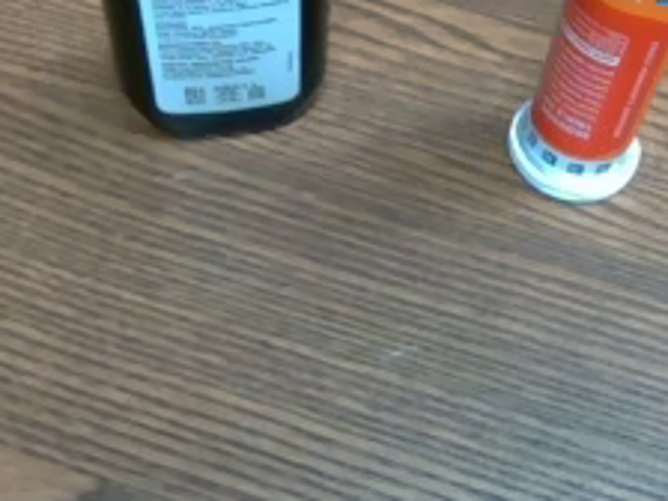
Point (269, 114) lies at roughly 0.246 meters from the camera.
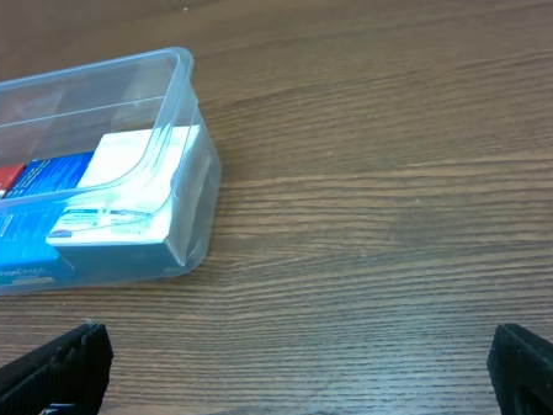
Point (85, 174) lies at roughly 0.297 meters from the camera.
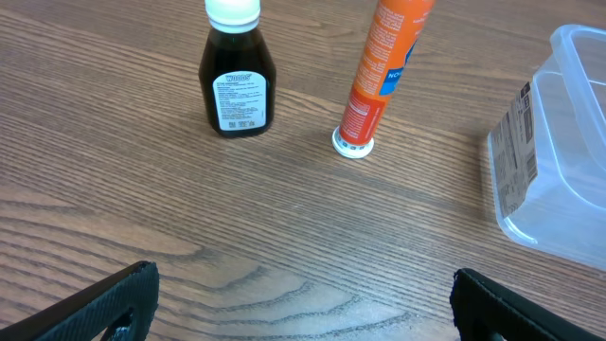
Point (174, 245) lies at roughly 0.194 meters from the camera.
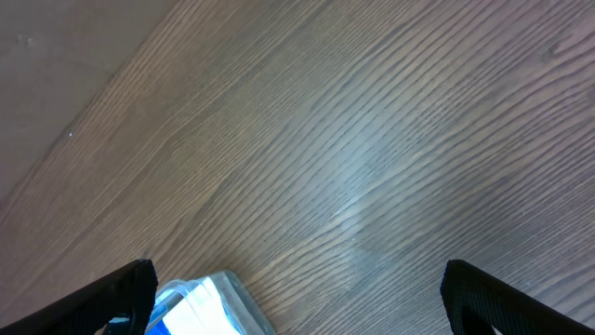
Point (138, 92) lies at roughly 0.447 meters from the camera.
